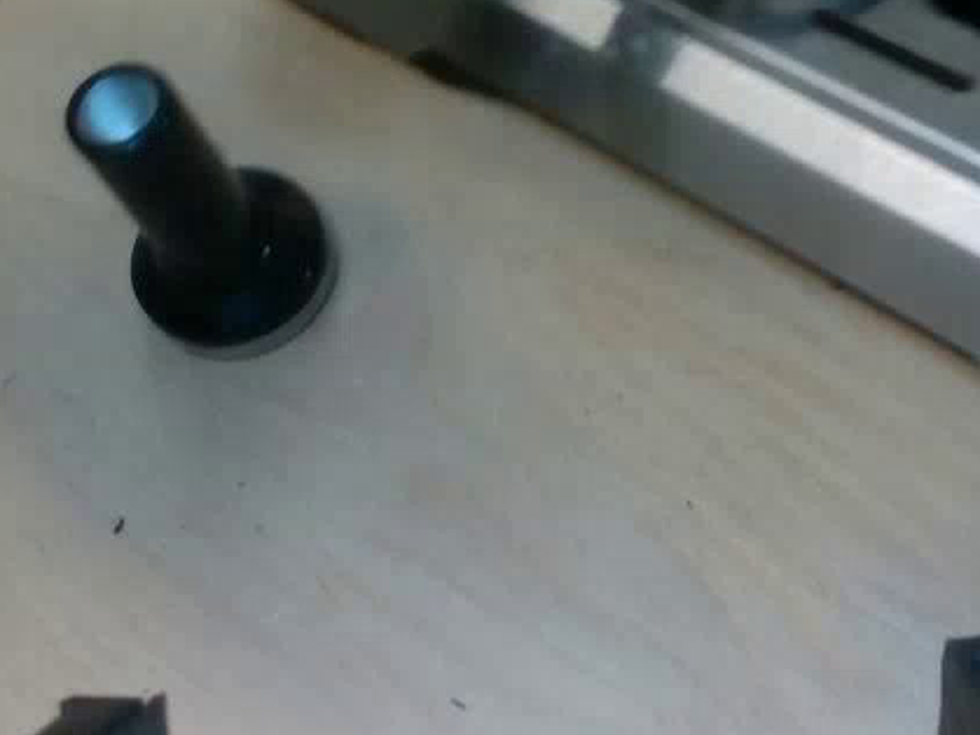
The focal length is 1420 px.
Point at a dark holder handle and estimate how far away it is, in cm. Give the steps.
Position in the image: (235, 263)
Opposite edges: (67, 123), (307, 321)
Size in the image = √((307 - 67)² + (321 - 123)²) = 311 px
True size ≈ 7.3 cm
Depth = focal length · true size / size in the image = 1420 · 7.3 / 311 = 33.3 cm
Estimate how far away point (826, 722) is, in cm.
29.1
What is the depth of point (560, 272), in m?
0.346
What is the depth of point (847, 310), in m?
0.329
